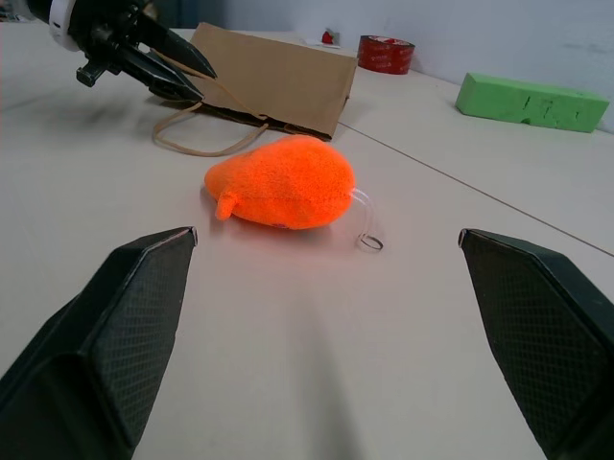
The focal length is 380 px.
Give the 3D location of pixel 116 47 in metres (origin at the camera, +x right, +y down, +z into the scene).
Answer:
(-0.143, -0.140, 0.289)

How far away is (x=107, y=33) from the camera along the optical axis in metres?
0.282

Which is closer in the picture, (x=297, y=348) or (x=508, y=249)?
(x=508, y=249)

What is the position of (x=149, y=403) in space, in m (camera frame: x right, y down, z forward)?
(-0.029, 0.034, 0.072)

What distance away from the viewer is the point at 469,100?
50.9cm

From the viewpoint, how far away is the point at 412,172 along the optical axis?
0.341m

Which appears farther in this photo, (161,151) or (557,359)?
(161,151)

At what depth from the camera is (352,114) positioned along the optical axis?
0.470 m

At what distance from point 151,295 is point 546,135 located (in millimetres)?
557

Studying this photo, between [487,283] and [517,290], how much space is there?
1.3 cm

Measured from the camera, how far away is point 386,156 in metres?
0.367

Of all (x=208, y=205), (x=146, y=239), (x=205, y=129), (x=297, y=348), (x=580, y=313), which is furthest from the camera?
(x=205, y=129)

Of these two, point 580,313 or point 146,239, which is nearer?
point 580,313

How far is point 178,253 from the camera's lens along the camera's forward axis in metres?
0.088

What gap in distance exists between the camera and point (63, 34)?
27.7 centimetres

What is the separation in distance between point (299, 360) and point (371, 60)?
663mm

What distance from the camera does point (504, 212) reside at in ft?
0.969

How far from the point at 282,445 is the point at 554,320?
10.6cm

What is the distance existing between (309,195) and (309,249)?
0.120ft

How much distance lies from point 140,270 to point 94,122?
1.071 feet

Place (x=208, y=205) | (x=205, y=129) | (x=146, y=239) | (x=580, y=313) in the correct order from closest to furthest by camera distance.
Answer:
1. (x=580, y=313)
2. (x=146, y=239)
3. (x=208, y=205)
4. (x=205, y=129)

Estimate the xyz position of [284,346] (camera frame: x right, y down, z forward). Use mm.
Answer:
(-8, 52, 168)

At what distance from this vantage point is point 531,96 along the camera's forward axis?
1.649 feet
